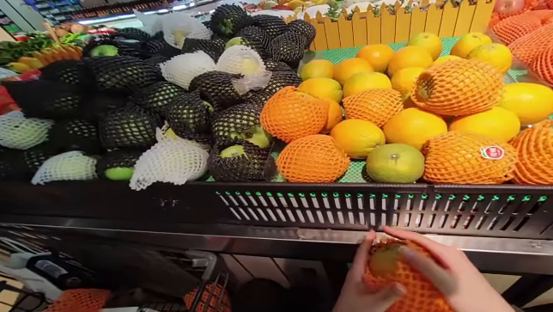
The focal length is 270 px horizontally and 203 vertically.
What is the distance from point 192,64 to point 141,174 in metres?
0.284

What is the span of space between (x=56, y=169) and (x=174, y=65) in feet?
0.990

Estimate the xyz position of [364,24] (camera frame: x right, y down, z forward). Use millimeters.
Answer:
(234, -461, 696)

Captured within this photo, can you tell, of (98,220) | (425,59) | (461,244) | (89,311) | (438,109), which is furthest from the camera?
(98,220)

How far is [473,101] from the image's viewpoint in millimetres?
298

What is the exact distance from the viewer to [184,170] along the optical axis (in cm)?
40.4

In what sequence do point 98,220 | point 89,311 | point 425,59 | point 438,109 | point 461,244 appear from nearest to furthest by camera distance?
point 438,109 → point 461,244 → point 425,59 → point 89,311 → point 98,220

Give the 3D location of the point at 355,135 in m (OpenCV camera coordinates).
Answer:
(0.111, -0.038, 0.366)

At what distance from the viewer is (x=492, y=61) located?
422 mm

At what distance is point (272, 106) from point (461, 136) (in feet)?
0.791

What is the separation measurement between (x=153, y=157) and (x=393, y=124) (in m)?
0.353

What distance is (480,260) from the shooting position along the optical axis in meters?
0.377

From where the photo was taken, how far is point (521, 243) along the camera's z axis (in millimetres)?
340

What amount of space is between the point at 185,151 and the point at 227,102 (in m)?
0.135

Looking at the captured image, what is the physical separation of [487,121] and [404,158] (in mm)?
143

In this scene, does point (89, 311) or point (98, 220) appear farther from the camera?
point (98, 220)

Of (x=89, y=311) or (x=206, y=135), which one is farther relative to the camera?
(x=89, y=311)

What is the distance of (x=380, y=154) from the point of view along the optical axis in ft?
1.036

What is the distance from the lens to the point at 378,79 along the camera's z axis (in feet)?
1.546

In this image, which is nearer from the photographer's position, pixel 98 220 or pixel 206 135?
pixel 206 135

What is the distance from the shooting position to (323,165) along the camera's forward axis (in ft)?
1.097

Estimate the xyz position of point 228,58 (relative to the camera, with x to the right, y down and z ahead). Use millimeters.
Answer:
(-83, -234, 514)

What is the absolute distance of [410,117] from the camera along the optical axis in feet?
1.154
